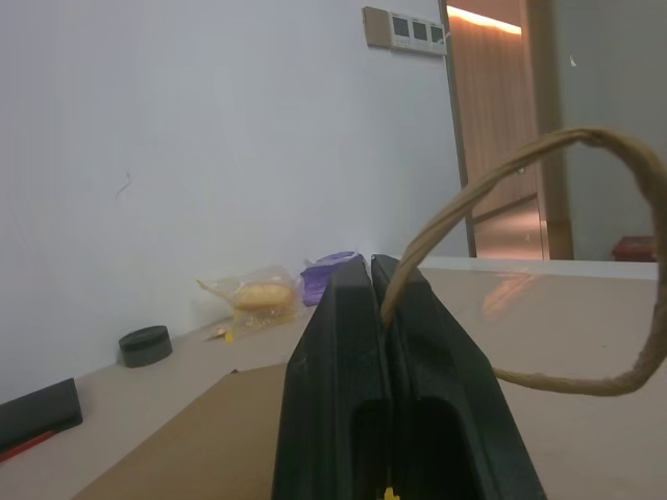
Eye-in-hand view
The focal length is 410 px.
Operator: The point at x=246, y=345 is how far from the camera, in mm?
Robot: The depth is 575 mm.
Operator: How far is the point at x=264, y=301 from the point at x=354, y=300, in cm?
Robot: About 57.0 cm.
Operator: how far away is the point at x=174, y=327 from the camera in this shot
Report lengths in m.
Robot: It's roughly 0.663 m from the lens.
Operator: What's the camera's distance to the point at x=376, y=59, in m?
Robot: Roughly 0.982 m.
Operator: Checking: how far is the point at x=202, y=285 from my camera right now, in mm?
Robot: That's 646 mm.
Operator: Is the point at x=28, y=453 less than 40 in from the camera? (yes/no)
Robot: yes
